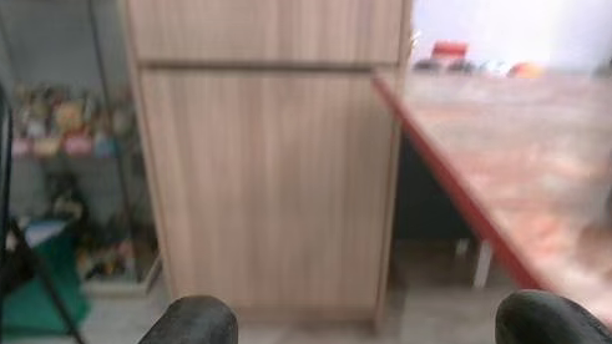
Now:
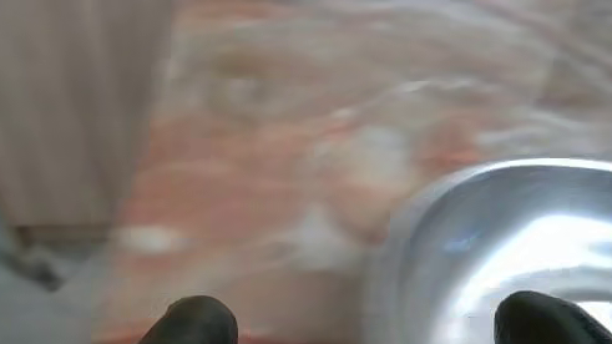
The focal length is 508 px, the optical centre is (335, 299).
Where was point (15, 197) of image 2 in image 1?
[187, 284]
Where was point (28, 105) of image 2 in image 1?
[214, 212]
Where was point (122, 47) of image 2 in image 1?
[289, 169]
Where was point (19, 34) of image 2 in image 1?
[220, 162]
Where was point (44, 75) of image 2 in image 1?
[230, 190]
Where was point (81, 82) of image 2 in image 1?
[255, 194]
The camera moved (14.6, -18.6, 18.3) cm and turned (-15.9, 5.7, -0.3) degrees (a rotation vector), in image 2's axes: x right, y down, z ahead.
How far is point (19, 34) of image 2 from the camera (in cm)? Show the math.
Same point in image 1: (220, 162)
Lens distortion: small
Without the rotation = (220, 162) rotated by (15.9, -5.7, 0.3) degrees = (148, -14)
Shift in x = 148 − 19 = 129 px
Pixels from centre = 148 − 335 = -187 px
Depth = (focal length × move right − pixels from centre × move ahead) ÷ shift = (508 × 14.6 − (-187) × 18.3) ÷ 129 = (7416.8 − (-3422.1)) ÷ 129 = 10838.9 ÷ 129 = 84.0 cm
